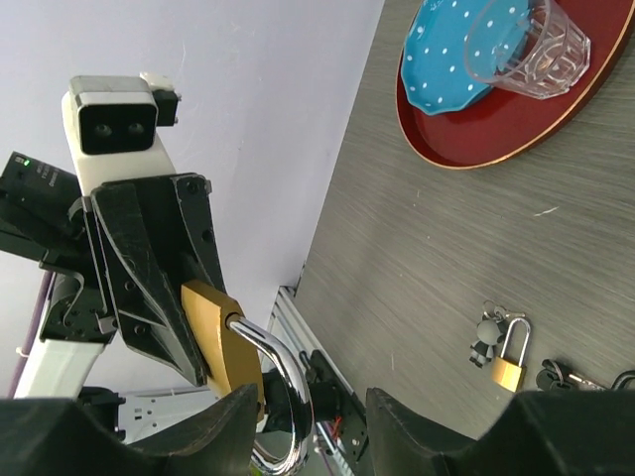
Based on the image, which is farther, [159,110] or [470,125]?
[470,125]

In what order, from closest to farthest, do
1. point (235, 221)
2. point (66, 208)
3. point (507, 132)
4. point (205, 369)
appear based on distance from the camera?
point (205, 369), point (66, 208), point (507, 132), point (235, 221)

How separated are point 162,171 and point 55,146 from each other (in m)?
0.48

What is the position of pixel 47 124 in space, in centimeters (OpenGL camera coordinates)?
(-40.4, 16.8, -57.0)

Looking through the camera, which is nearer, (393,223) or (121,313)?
(121,313)

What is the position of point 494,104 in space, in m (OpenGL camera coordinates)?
(0.192, 0.145, -0.421)

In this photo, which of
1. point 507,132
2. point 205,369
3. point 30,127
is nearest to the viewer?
point 205,369

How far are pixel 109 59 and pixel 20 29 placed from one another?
10.6 centimetres

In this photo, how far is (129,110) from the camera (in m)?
0.21

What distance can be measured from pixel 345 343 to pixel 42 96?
2.022 feet

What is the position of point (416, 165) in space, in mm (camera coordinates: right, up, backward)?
(133, 99, -529)

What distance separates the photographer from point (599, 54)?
331mm

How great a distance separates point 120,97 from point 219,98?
0.47 meters

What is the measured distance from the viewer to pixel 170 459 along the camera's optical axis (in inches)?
2.52

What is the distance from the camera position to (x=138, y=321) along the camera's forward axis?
227 mm

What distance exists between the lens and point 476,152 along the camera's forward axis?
0.44 metres

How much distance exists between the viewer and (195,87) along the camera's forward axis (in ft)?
2.06

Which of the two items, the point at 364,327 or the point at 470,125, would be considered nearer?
the point at 470,125

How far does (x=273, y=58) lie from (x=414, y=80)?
26.4 centimetres

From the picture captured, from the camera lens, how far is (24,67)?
537 mm

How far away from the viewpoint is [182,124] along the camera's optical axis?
64.3cm

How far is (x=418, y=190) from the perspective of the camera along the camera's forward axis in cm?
52.8

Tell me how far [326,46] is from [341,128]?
0.14 meters
